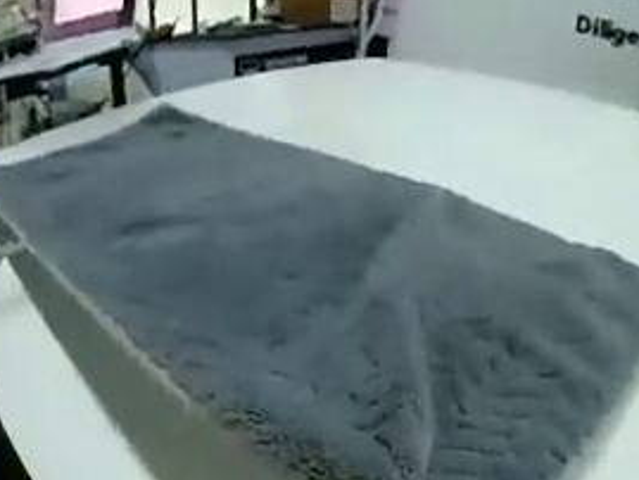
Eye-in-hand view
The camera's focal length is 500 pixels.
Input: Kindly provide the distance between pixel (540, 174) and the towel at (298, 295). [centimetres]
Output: 36.6 centimetres
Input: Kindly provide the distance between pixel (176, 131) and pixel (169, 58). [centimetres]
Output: 241.2 centimetres
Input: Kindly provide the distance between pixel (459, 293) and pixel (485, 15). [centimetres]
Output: 282.9 centimetres
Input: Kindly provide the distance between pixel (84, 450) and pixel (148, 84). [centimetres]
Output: 309.2 centimetres
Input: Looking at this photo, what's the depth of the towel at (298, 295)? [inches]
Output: 10.9 inches
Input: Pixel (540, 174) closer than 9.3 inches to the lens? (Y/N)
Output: N
